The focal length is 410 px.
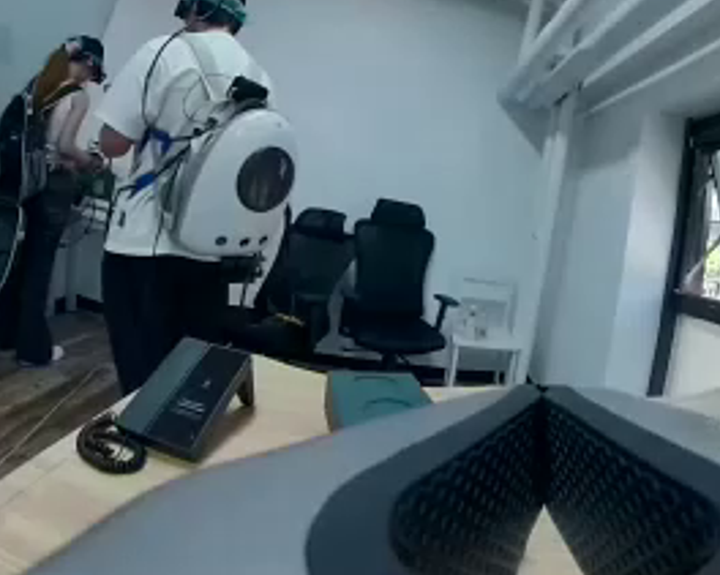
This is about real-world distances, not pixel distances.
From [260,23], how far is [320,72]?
594 mm

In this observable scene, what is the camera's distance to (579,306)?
2041mm

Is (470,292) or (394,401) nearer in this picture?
(394,401)

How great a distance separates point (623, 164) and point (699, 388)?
1.15m

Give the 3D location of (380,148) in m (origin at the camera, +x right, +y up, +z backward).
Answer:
(0.100, 0.922, -2.748)

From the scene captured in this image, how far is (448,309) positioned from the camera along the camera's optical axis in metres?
2.73

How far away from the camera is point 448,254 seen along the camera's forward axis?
110.14 inches

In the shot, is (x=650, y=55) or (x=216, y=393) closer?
(x=216, y=393)

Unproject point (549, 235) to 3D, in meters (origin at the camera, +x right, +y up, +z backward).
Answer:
(1.072, 0.278, -2.213)

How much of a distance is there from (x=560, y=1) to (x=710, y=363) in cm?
242.9

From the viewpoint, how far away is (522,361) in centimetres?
240.3

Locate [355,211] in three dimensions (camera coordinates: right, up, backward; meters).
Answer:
(-0.039, 0.499, -2.824)

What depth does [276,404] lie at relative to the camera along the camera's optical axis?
0.78 m

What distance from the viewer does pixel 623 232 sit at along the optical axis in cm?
160.6

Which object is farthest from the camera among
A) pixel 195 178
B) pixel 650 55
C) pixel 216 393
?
pixel 650 55

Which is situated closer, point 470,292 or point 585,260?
point 585,260

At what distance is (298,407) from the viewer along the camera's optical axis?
30.68 inches

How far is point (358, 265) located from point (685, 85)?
6.798 ft

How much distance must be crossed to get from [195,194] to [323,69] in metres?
2.02

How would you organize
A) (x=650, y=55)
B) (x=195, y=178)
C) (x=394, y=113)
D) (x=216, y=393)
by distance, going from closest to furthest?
(x=216, y=393) → (x=195, y=178) → (x=650, y=55) → (x=394, y=113)

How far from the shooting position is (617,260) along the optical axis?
164.2cm

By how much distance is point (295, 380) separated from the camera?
89.4cm

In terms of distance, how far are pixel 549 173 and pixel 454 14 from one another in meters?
1.45
